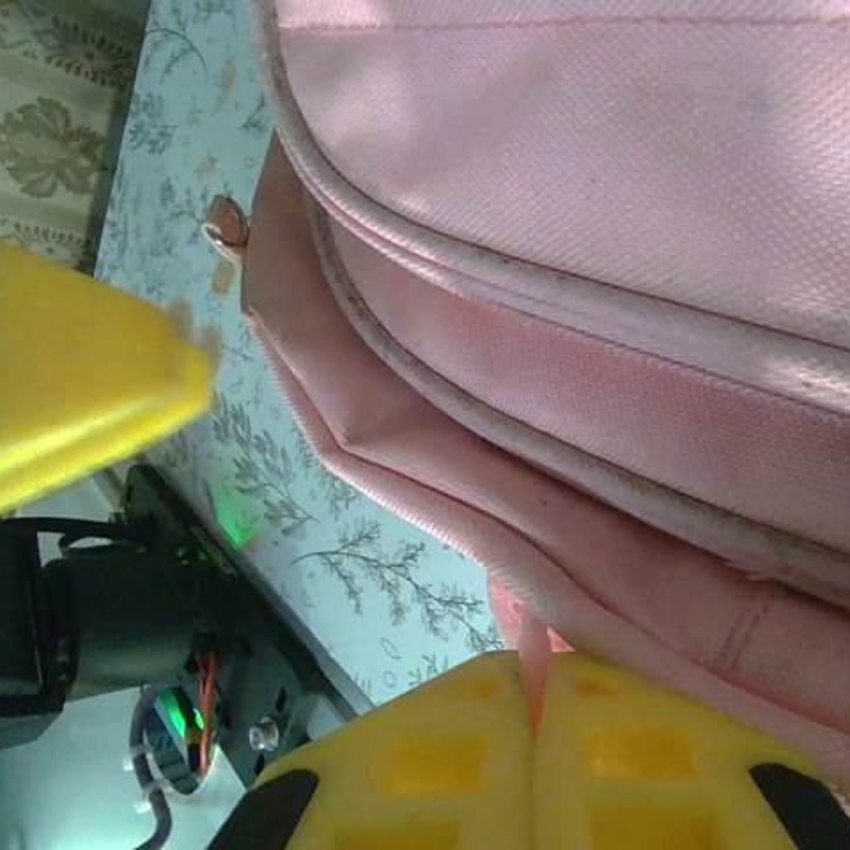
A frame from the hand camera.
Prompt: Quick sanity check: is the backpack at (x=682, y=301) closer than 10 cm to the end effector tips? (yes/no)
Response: Yes.

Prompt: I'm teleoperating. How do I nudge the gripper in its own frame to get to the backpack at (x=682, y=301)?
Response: 1.7 cm to the right, 5.0 cm up, 1.0 cm forward.

